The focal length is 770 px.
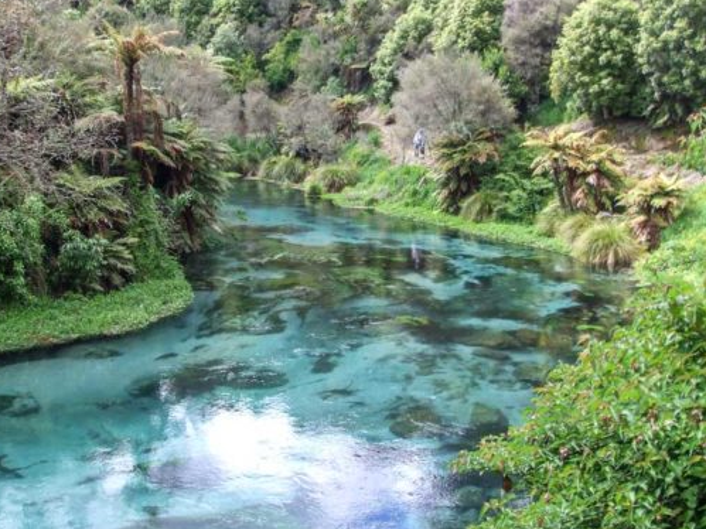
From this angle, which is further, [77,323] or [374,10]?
[374,10]

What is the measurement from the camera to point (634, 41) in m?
25.2

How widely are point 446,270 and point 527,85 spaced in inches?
575

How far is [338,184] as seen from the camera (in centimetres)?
3363

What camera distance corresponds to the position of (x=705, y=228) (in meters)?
18.6

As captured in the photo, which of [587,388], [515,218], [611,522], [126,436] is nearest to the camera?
[611,522]

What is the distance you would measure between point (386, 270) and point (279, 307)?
428 centimetres

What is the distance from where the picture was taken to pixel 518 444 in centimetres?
421

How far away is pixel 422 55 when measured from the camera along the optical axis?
3485 cm

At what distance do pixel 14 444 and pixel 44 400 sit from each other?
1.36 meters

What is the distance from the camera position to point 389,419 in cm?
1058

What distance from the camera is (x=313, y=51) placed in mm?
44279

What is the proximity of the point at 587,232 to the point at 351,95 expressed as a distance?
22.7m

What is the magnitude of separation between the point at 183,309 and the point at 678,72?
55.2 feet

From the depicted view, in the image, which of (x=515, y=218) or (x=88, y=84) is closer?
(x=88, y=84)

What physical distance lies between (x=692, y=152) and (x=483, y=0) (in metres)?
31.1

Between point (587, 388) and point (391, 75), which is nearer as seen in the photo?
point (587, 388)

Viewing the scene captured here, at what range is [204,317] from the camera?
595 inches

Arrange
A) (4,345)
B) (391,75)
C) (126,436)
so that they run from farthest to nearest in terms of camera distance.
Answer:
(391,75) > (4,345) > (126,436)

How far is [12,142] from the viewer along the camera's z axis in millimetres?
4790

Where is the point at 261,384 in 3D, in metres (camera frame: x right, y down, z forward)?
(-1.42, 1.84, 11.87)

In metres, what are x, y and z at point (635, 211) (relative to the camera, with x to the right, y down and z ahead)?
(7.21, -1.37, 20.28)

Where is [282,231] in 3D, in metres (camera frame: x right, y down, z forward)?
(-2.27, -1.07, 24.57)
